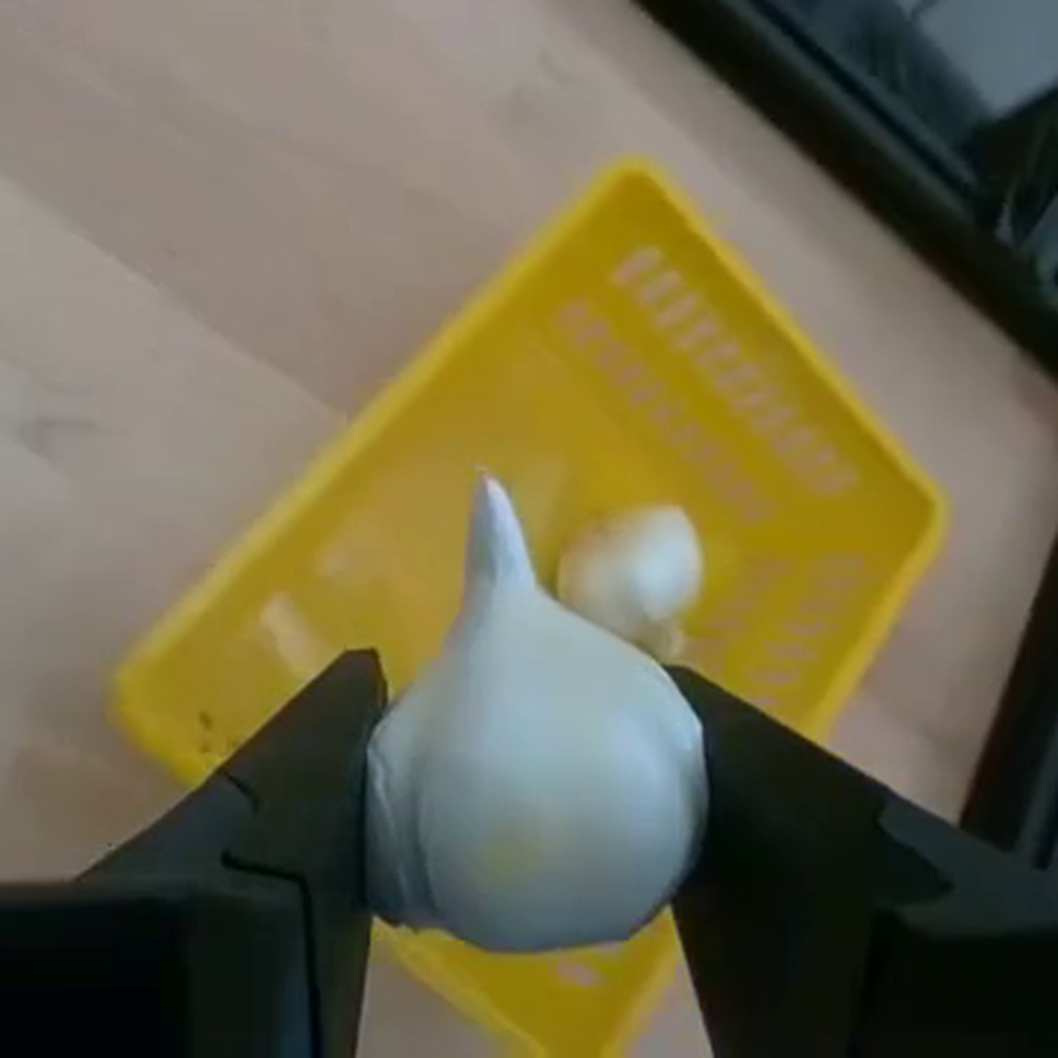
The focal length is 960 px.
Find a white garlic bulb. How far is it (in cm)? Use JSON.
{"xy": [536, 747], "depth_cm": 8.2}
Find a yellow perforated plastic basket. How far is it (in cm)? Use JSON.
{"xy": [627, 383], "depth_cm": 24.3}
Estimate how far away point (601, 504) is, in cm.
24.9
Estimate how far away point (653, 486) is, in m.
0.255
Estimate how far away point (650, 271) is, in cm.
21.5
